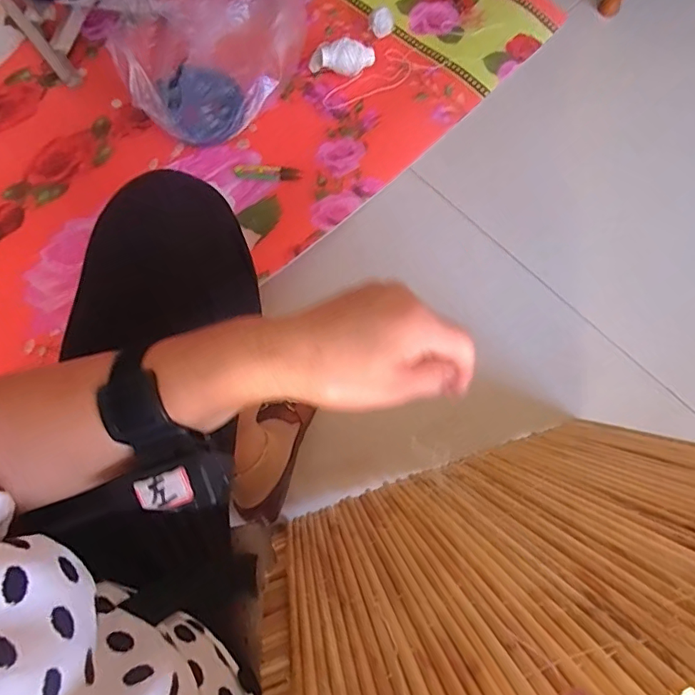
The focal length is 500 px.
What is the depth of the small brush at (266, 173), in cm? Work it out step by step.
Edge pixels: (234, 173), (300, 173)
True size across the view ≈ 11.9 cm
Size in pixels = 300 - 234 = 66 px
Depth = focal length * true size / size in pixels = 500 * 11.9 / 66 = 90.2 cm
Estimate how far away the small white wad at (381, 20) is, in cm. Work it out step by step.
Edge pixels: (381, 6), (381, 38)
True size across the view ≈ 6.4 cm
Size in pixels = 38 - 6 = 32 px
Depth = focal length * true size / size in pixels = 500 * 6.4 / 32 = 100.0 cm
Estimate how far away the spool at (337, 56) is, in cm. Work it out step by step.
Edge pixels: (311, 55), (375, 61)
True size across the view ≈ 12.1 cm
Size in pixels = sqrt((375 - 311)^2 + (61 - 55)^2) = 64 px
Depth = focal length * true size / size in pixels = 500 * 12.1 / 64 = 94.5 cm
